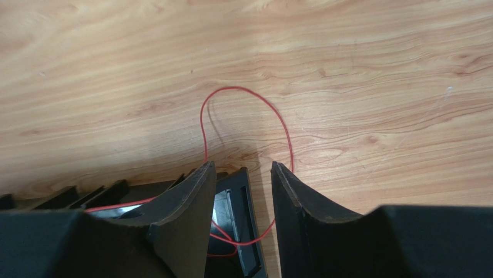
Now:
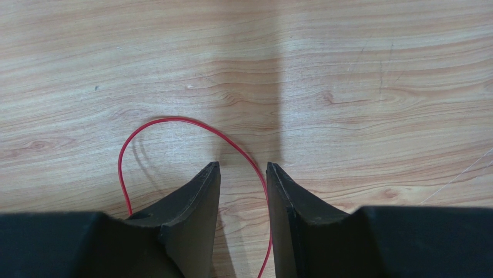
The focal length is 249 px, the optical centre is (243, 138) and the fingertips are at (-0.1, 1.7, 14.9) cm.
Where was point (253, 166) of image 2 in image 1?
[279, 118]
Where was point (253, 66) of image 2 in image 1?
[278, 56]
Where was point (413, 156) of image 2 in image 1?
[382, 110]
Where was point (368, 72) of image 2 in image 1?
[344, 56]
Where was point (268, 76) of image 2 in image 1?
[286, 61]
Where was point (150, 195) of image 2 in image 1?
[214, 141]
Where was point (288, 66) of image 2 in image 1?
[298, 55]
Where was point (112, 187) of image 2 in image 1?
[191, 135]
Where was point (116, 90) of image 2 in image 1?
[201, 72]
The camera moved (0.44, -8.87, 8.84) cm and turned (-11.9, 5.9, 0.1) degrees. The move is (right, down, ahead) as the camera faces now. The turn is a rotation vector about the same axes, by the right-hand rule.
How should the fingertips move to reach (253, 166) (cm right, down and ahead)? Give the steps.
Match in image 1: (279, 118)
Lens distortion: small
Without the rotation = (279, 118) rotated by (11.9, -5.9, -0.1) degrees = (254, 65)
Disparity in y = 65 - 166 = -101 px
Pixels from centre = 65 - 138 = -73 px
Depth = (focal length · move down - pixels from centre · move ahead) / disparity = (249 · (-8.87) - (-73) · 8.84) / (-101) = (-2208.63 - (-645.32)) / (-101) = -1563.31 / (-101) = 15.5 cm
Right of the camera = (x - centre x) · depth / focal length = (253 - 243) · 15.5 / 249 = 0.6 cm
Down from the camera = (y - centre y) · depth / focal length = (166 - 138) · 15.5 / 249 = 1.7 cm
From the fingertips = (right, down, depth) - fingertips = (0.6, 1.7, 15.5) - (-0.1, 1.7, 14.9) = (0.7, 0.0, 0.6) cm
Between the fingers? yes
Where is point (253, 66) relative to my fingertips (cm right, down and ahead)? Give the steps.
Match in image 1: (278, 56)
Lens distortion: small
Without the rotation = (278, 56) rotated by (11.9, -5.9, -0.1) degrees = (254, -5)
Disparity in y = -5 - 66 = -71 px
Pixels from centre = -5 - 138 = -143 px
Depth = (focal length · move down - pixels from centre · move ahead) / disparity = (249 · (-8.87) - (-143) · 8.84) / (-71) = (-2208.63 - (-1264.12)) / (-71) = -944.51 / (-71) = 13.3 cm
Right of the camera = (x - centre x) · depth / focal length = (253 - 243) · 13.3 / 249 = 0.5 cm
Down from the camera = (y - centre y) · depth / focal length = (66 - 138) · 13.3 / 249 = -3.8 cm
From the fingertips = (right, down, depth) - fingertips = (0.5, -3.8, 13.3) - (-0.1, 1.7, 14.9) = (0.6, -5.5, -1.6) cm
Between the fingers? no
